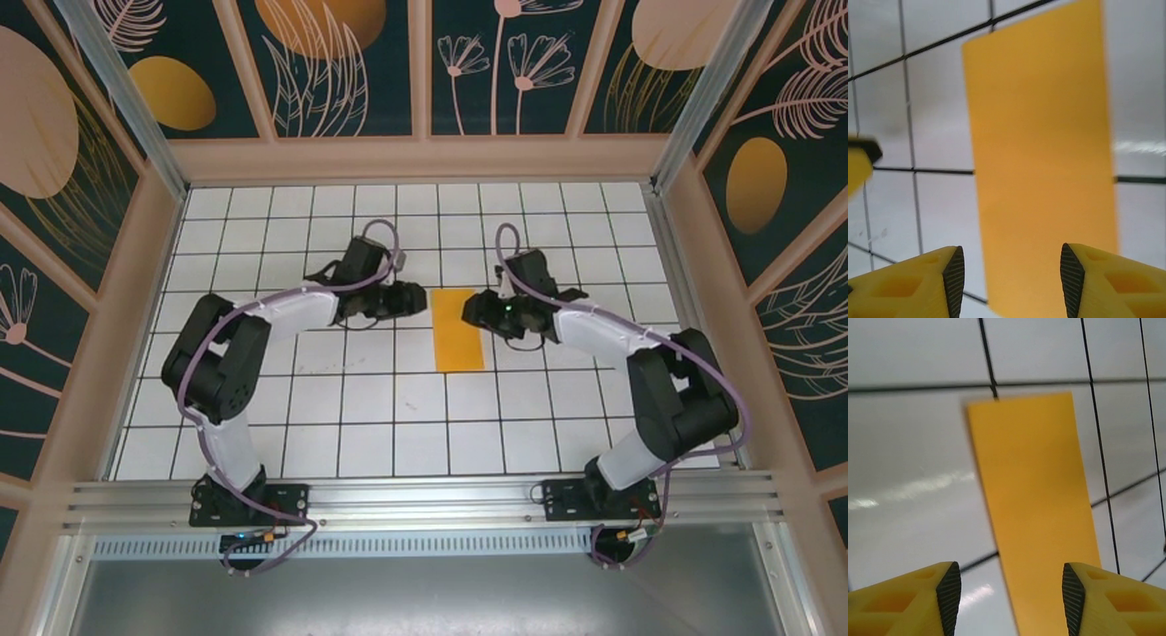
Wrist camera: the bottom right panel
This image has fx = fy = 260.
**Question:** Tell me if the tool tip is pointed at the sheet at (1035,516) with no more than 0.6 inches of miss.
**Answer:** Nope.

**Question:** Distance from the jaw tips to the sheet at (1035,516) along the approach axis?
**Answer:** Approximately 80 millimetres.

